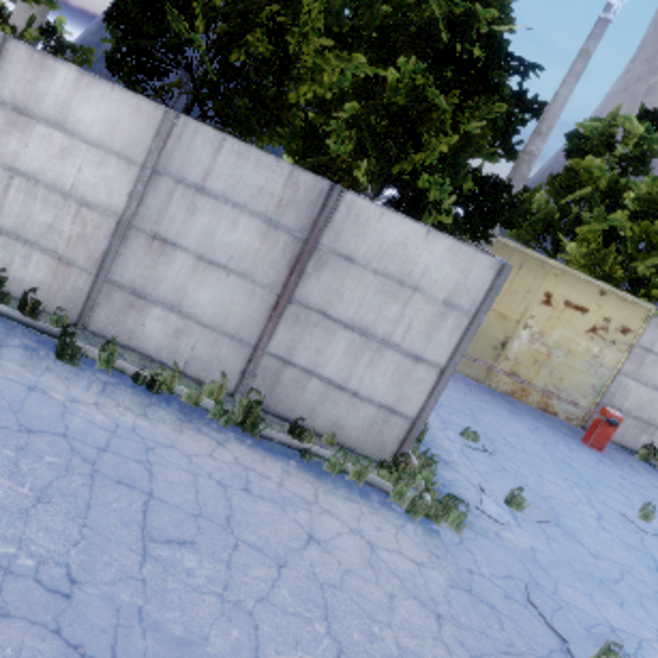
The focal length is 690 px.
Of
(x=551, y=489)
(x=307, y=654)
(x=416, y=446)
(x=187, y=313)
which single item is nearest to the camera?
(x=307, y=654)

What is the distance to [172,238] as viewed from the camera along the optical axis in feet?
34.0

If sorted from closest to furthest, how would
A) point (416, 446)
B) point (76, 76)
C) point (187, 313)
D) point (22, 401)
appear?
1. point (22, 401)
2. point (76, 76)
3. point (187, 313)
4. point (416, 446)

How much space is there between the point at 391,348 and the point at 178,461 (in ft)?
13.3

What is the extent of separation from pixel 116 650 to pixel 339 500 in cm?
469

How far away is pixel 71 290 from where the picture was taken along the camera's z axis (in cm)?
1030

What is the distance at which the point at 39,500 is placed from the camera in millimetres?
6498

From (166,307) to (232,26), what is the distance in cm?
567

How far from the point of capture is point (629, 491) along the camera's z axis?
17.8m

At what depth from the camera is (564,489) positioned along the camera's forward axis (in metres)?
15.5

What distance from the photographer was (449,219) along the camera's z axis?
12505mm

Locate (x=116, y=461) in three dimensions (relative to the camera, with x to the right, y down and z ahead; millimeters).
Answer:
(-2463, 1515, 7786)

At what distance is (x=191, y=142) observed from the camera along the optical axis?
10043mm

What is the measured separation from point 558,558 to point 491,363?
30.5 feet

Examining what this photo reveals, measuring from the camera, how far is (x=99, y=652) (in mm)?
5389

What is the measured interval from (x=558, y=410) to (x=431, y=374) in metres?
11.2

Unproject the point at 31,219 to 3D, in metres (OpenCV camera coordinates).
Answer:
(-4.62, -1.69, 9.89)

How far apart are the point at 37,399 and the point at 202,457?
223 cm

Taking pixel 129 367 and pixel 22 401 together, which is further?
pixel 129 367

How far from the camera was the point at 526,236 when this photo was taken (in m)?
34.9

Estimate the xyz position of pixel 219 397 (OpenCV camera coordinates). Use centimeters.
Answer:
(-169, 100, 1038)

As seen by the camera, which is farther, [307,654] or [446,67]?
[446,67]

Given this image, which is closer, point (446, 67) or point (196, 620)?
point (196, 620)
